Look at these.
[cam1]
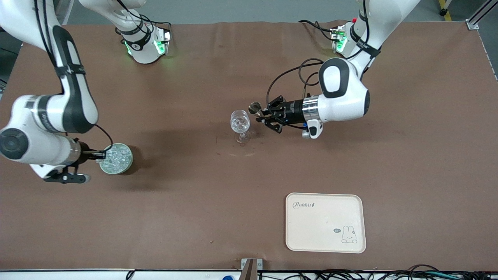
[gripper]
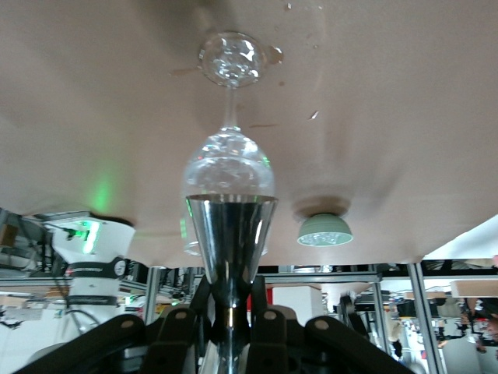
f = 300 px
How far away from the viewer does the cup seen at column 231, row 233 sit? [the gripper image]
13.4 cm.
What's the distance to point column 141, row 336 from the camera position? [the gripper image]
11.0 cm.
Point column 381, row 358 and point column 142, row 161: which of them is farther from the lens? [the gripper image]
Point column 142, row 161.
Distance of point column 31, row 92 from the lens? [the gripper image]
34.8 cm.
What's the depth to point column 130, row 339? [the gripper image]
10.5 cm.
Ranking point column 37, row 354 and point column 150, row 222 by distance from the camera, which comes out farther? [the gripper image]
Point column 150, row 222.
